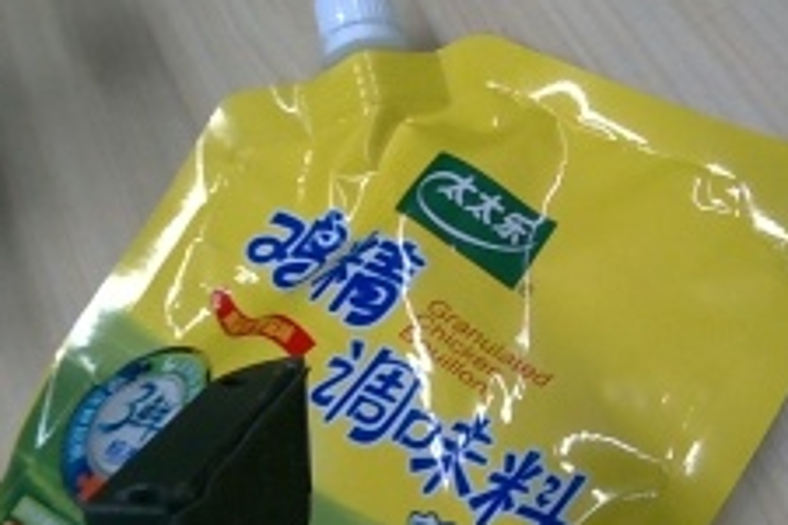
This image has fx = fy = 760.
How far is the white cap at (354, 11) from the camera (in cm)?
18.5
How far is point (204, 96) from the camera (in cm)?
22.4
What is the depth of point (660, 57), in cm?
19.4
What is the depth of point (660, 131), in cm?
17.1
